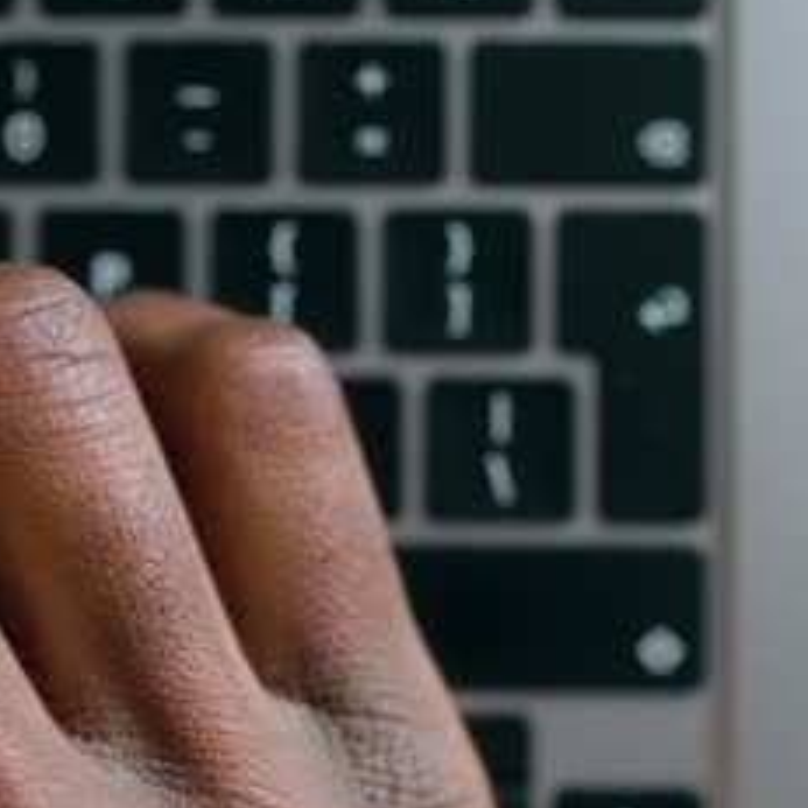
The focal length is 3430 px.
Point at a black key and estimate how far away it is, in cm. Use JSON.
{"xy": [561, 617], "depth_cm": 37.7}
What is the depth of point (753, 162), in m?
0.377
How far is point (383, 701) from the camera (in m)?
0.345
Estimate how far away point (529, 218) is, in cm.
37.7
